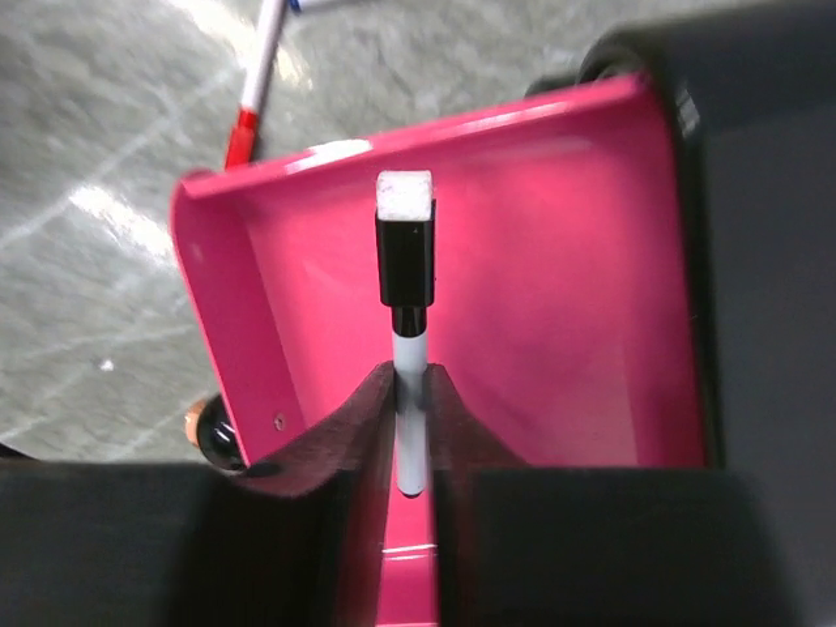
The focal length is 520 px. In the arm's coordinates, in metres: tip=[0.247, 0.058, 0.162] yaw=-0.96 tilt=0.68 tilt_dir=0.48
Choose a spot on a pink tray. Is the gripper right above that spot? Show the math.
Pink tray: pixel (562, 336)
Spot straight below the gripper: (409, 374)
Error right in the image ≈ 0.055 m
Error up in the image ≈ 0.003 m
Image right, in the arm's axes = (cos(yaw), sin(yaw)) = (cos(-0.96), sin(-0.96)) = (0.574, -0.819)
Image up, in the arm's axes = (-sin(yaw), cos(yaw)) = (0.819, 0.574)
Move = error right × image right + error up × image up = 0.055 × (0.574, -0.819) + 0.003 × (0.819, 0.574) = (0.034, -0.043) m
Target = tip + move = (0.247, 0.058) + (0.034, -0.043) = (0.281, 0.015) m
Distance to move = √(0.034² + (-0.043)²) = 0.055 m
Lined up (within 0.02 m)? 0.055 ≥ 0.02, so no
